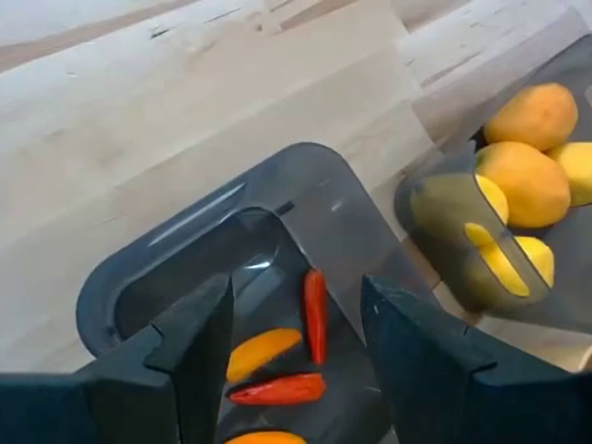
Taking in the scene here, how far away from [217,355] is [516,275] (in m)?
0.227

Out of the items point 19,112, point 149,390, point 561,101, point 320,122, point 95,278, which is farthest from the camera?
point 561,101

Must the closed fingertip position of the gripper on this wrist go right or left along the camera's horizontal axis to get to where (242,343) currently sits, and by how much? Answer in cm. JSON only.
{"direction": "left", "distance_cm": 3.3}

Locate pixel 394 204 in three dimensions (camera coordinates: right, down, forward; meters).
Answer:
(0.074, -0.013, 0.310)

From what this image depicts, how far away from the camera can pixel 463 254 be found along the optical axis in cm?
27.8

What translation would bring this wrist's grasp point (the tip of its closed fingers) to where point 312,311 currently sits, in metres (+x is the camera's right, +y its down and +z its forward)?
(0.009, 0.036, 0.143)

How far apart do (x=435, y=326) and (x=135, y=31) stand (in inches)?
10.26

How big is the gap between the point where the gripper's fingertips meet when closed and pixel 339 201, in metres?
0.110

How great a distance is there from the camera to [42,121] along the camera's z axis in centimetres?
21.8

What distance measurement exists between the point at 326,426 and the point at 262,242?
0.123m

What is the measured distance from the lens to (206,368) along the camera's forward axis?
7.5 cm

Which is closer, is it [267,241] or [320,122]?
[267,241]

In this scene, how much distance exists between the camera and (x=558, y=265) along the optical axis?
1.177ft

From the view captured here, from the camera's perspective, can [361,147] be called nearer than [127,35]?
No

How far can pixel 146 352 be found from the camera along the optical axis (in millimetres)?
63

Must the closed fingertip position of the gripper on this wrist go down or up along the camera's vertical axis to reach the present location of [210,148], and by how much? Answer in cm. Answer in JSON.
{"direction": "up", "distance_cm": 6.8}

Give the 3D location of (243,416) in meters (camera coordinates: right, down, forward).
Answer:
(-0.031, 0.115, 0.232)

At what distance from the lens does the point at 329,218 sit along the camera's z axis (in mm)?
229

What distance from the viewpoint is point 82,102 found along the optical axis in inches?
9.02

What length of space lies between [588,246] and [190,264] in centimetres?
32.0

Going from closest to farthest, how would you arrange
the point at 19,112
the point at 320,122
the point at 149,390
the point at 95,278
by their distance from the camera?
the point at 149,390
the point at 95,278
the point at 19,112
the point at 320,122

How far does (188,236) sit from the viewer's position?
237 millimetres

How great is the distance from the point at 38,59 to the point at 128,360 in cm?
23.7

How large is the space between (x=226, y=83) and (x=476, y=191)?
6.82 inches

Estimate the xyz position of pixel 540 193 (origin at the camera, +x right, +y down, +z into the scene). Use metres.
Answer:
(0.174, -0.021, 0.297)

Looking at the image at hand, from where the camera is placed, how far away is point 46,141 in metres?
0.217

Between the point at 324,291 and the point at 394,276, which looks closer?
the point at 394,276
